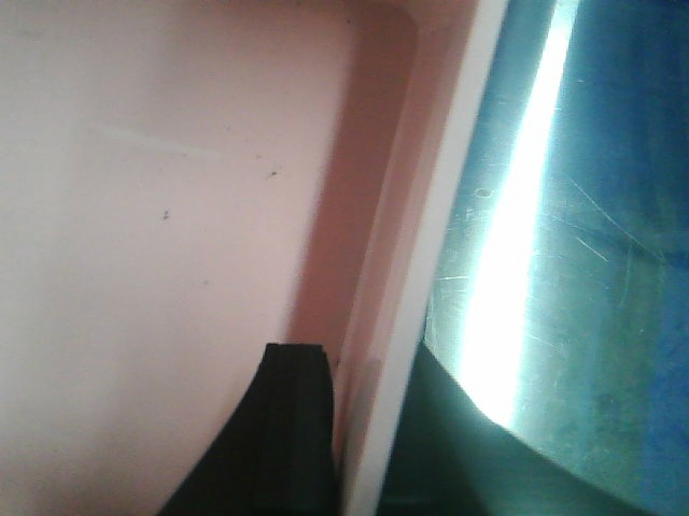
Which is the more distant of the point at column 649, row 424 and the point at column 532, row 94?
The point at column 532, row 94

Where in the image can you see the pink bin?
column 163, row 215

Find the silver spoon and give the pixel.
Silver spoon not visible

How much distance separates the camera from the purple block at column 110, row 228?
No purple block in this image

